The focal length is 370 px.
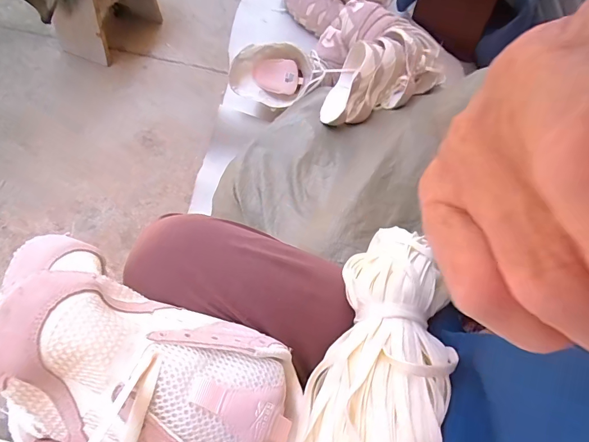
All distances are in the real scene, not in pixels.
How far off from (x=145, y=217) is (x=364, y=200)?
528 mm

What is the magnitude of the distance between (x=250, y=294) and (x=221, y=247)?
0.148ft

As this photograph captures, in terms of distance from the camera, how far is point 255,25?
1405 mm

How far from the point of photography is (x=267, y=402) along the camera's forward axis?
0.778ft

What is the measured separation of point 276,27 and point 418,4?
1.756 ft

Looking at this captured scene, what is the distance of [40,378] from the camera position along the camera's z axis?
201 mm

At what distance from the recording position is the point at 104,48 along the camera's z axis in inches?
45.13

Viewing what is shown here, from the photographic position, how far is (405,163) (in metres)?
0.660

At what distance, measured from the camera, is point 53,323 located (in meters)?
0.195

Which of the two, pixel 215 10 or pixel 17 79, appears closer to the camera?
pixel 17 79

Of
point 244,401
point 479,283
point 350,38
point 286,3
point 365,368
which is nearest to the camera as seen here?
point 479,283

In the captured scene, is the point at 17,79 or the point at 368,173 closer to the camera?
the point at 368,173

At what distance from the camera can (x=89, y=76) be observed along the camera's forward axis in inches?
43.83

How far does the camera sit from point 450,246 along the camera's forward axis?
0.292ft

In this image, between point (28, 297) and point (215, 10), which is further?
point (215, 10)

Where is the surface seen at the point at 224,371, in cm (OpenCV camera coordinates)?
(-4.5, 9.7, 23.7)

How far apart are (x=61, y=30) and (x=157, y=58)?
27.8 cm

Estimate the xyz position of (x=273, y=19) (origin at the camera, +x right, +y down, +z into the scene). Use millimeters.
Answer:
(-82, -788, 1441)

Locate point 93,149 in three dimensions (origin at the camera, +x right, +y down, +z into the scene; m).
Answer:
(-0.530, -0.187, 0.970)

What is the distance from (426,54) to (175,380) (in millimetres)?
855

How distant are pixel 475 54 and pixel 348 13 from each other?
63.8 centimetres

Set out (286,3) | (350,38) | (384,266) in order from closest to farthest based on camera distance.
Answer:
1. (384,266)
2. (350,38)
3. (286,3)

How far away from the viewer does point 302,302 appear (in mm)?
305
